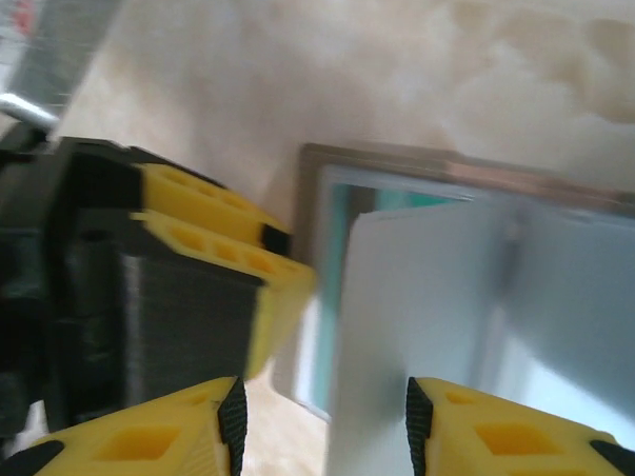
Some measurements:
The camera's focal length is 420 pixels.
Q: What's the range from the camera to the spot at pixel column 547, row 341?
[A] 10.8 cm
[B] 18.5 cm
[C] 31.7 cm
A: A
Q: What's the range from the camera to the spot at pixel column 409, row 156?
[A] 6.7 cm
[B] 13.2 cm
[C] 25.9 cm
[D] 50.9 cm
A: B
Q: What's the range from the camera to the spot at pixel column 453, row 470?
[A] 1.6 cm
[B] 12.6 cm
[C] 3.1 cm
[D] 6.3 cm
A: D
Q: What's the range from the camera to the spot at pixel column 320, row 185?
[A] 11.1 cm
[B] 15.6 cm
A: B
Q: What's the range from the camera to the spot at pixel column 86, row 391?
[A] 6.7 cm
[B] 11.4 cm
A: B
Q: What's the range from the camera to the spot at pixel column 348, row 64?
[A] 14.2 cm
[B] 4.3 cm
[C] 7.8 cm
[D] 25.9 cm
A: A
